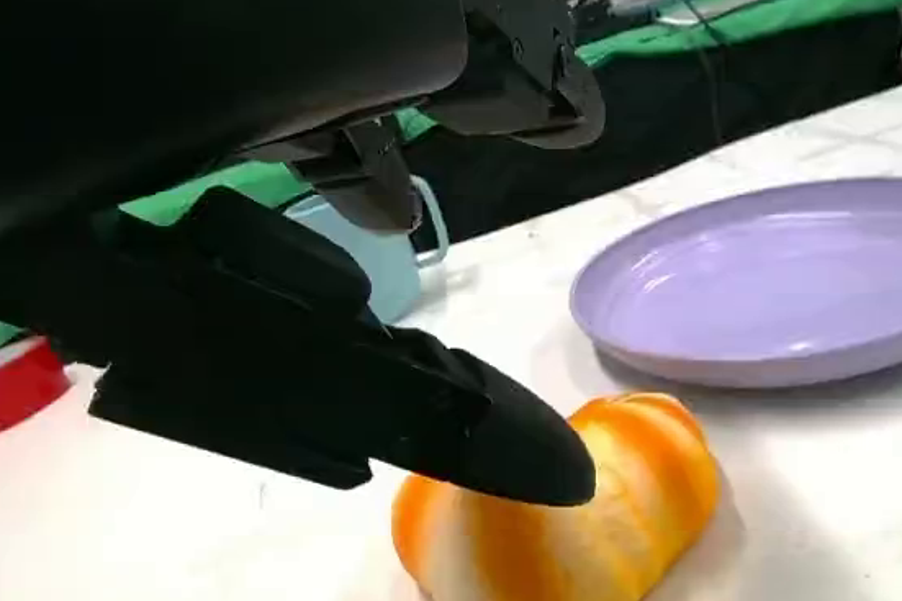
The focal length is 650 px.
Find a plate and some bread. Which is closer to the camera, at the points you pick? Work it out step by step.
Plate: pixel (796, 282), depth ~ 32.9 cm
Bread: pixel (568, 536), depth ~ 16.7 cm
Comparison: 16.7 < 32.9
Closer to the camera: bread
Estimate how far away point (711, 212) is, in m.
0.401
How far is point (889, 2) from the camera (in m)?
0.895
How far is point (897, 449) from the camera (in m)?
0.206
